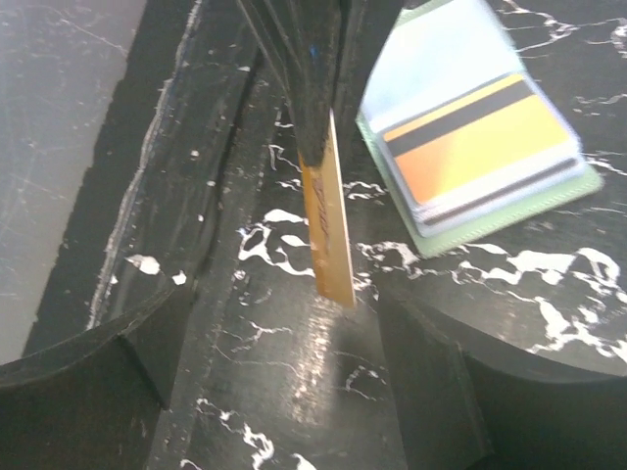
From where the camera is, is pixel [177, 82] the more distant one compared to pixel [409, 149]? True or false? True.
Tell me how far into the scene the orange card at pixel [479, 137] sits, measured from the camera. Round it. 25 cm.
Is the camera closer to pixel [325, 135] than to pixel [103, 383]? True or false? False.
